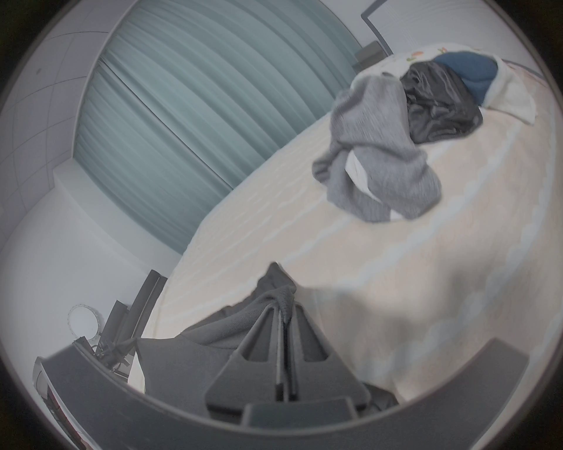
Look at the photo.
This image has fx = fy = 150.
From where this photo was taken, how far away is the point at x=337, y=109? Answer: 17.1cm.
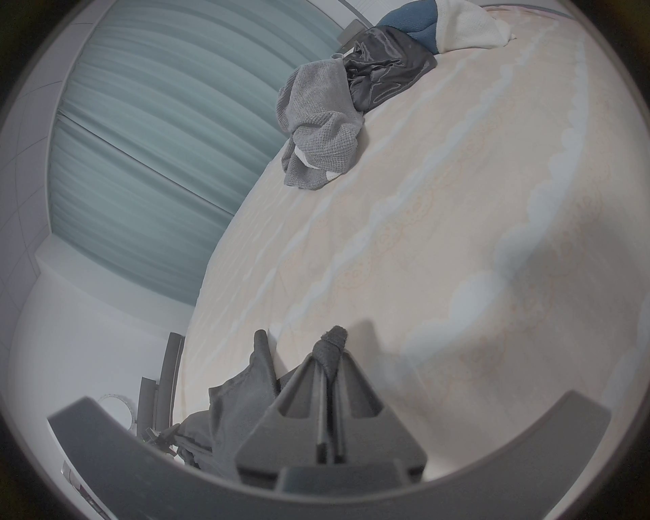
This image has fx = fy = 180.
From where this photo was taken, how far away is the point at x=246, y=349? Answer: 18.0cm.
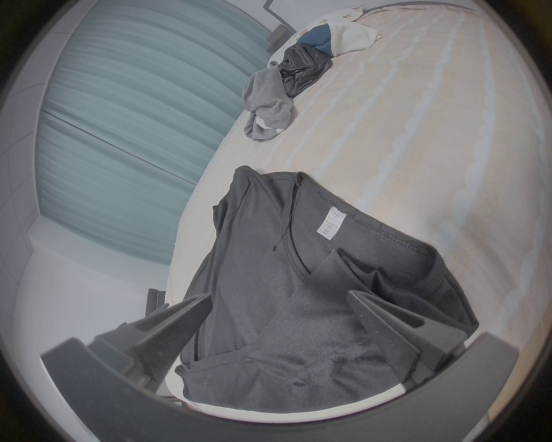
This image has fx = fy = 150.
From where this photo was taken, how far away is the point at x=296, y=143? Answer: 24.7cm.
